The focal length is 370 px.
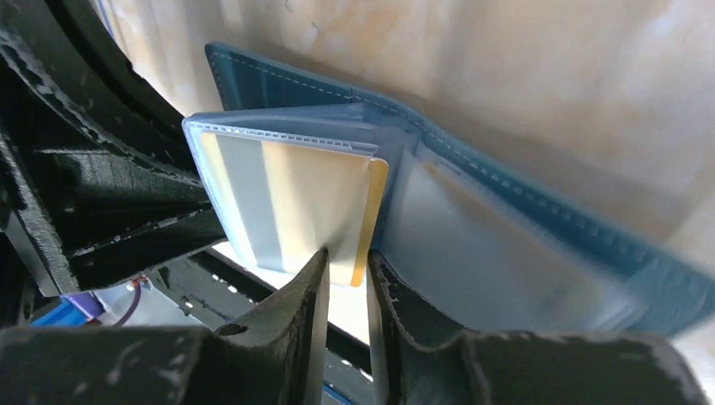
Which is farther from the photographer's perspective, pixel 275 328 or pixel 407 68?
pixel 407 68

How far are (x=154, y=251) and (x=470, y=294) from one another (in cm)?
12.1

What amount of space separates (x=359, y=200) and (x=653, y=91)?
7.9 cm

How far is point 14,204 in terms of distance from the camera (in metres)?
0.091

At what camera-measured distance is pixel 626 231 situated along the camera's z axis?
9.6 centimetres

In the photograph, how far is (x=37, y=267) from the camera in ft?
0.364

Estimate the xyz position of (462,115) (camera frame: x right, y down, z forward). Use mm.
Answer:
(29, -25, 102)

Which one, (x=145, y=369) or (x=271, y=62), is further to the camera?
(x=271, y=62)

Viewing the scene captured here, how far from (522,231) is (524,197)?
14 millimetres

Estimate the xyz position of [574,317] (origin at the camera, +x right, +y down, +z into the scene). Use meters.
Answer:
(0.073, 0.038, 0.122)

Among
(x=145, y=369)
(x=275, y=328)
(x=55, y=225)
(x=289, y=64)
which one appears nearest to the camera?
(x=145, y=369)

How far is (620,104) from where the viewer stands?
0.081 meters

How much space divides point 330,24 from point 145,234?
0.316 ft

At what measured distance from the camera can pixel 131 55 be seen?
0.572 ft

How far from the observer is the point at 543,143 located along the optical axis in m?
0.095

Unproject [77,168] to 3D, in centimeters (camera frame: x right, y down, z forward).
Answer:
(-8.0, -1.0, 10.3)

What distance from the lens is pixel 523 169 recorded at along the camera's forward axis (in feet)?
0.334

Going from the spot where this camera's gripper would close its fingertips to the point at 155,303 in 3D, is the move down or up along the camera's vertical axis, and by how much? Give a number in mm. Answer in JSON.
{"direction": "down", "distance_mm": 105}

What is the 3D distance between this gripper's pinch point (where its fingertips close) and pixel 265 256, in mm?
34

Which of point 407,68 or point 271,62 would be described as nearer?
point 407,68

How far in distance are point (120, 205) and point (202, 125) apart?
0.043 meters

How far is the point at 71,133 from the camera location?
9.2 cm

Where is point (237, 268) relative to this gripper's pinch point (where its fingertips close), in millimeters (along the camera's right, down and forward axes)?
(-87, 28, 127)

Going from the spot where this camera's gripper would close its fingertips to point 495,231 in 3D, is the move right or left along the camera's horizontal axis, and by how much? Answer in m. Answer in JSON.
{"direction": "right", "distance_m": 0.049}

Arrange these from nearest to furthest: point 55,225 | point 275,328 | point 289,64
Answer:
point 275,328, point 55,225, point 289,64

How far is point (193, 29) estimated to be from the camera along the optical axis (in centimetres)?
14.2

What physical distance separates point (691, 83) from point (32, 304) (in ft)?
0.609
